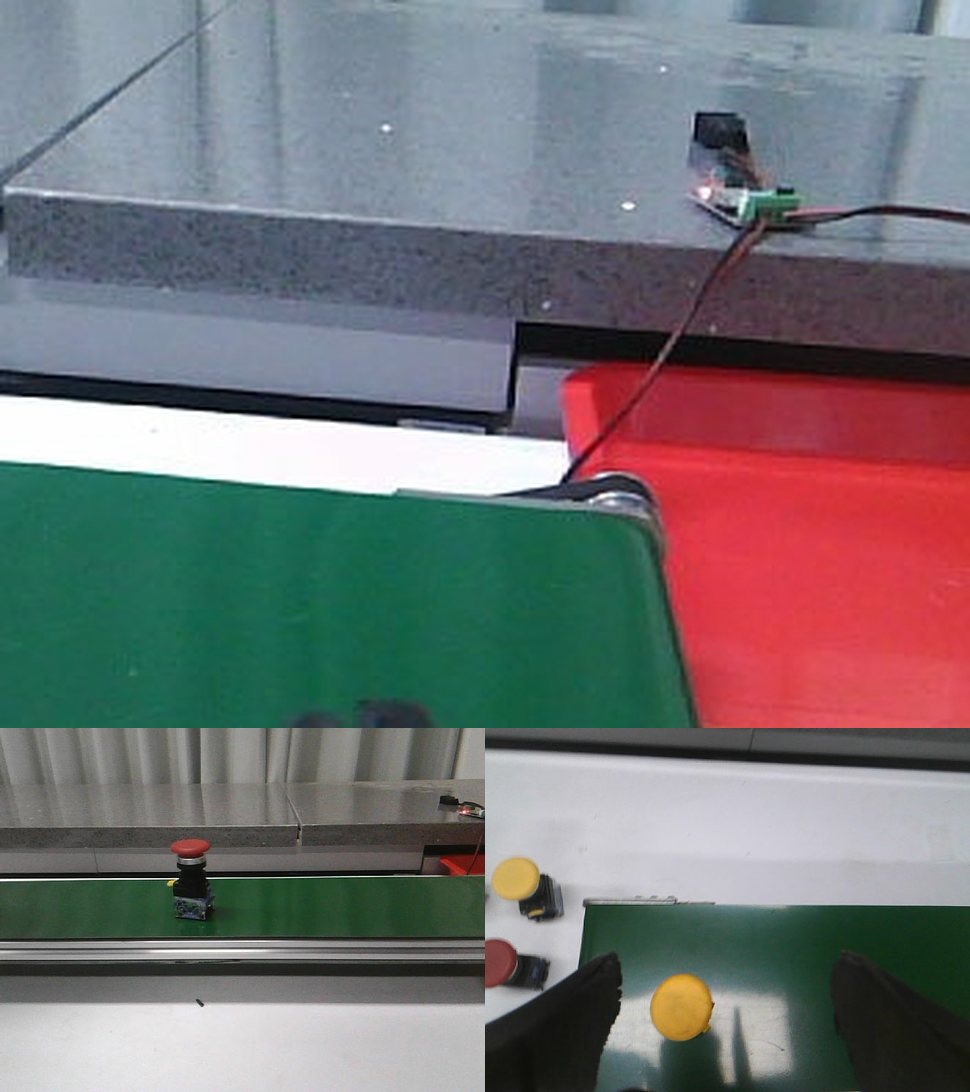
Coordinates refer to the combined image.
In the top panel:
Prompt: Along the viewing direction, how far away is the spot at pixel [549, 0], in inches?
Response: Around 46.9 inches.

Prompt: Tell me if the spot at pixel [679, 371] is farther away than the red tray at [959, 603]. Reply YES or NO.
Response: YES

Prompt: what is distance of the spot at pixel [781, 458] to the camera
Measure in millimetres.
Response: 599 millimetres or so.

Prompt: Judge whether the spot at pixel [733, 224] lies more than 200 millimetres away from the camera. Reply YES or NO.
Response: YES

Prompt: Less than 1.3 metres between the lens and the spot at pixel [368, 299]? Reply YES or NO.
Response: YES

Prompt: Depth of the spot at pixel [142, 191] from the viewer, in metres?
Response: That's 0.573 metres.

